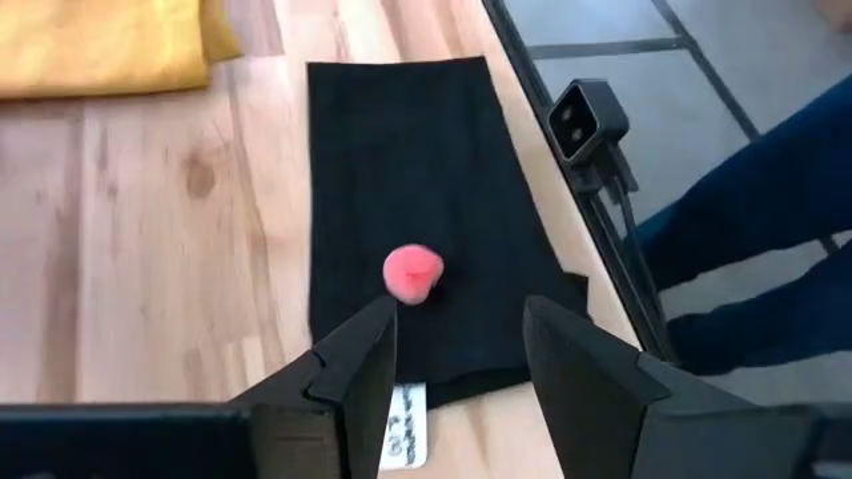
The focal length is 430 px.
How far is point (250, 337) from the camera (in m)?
0.242
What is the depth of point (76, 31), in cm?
29.2
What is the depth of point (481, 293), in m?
0.256
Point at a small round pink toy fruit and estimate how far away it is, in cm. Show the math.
Position in the image: (413, 270)
Edges: (387, 256), (431, 286)
Span in pixels = sqrt((431 - 387)**2 + (286 - 256)**2) = 53 px
Real span ~ 3.1 cm
Distance = focal length * real span / span in pixels = 430 * 3.1 / 53 = 25.2 cm
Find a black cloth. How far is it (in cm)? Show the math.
Position in the image: (416, 168)
Edges: (312, 237), (542, 228)
Span in pixels = sqrt((542 - 312)**2 + (237 - 228)**2) = 230 px
Real span ~ 14.6 cm
Distance = focal length * real span / span in pixels = 430 * 14.6 / 230 = 27.3 cm
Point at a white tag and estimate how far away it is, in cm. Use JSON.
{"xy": [404, 450], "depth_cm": 23.0}
